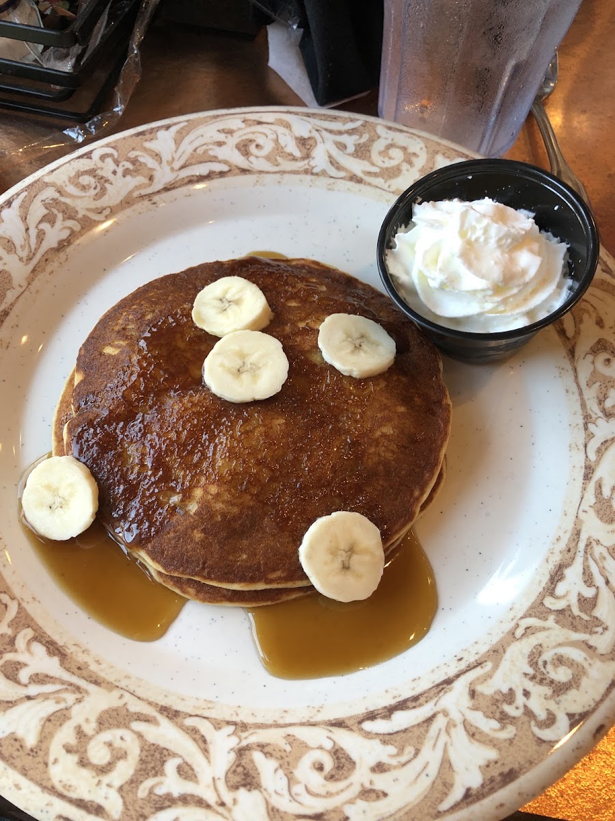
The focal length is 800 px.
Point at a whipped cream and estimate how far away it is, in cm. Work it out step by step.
Location: (478, 265)
Endpoints: (388, 250), (570, 282)
Apparent size = sqrt((570 - 388)**2 + (282 - 250)**2) = 185 px
Physical size ~ 6.5 cm
Distance = focal length * physical size / apparent size = 800 * 6.5 / 185 = 28.1 cm
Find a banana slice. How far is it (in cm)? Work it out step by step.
Location: (343, 555)
Endpoints: (329, 514), (357, 599)
Apparent size = sqrt((357 - 329)**2 + (599 - 514)**2) = 89 px
Physical size ~ 3.0 cm
Distance = focal length * physical size / apparent size = 800 * 3.0 / 89 = 27.0 cm
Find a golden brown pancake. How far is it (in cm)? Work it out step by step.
Location: (251, 451)
Endpoints: (65, 440), (448, 414)
Apparent size = sqrt((448 - 65)**2 + (440 - 414)**2) = 384 px
Physical size ~ 13.7 cm
Distance = focal length * physical size / apparent size = 800 * 13.7 / 384 = 28.5 cm
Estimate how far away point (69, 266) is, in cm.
33.0
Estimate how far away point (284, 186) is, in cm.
34.1
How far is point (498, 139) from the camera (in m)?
0.370
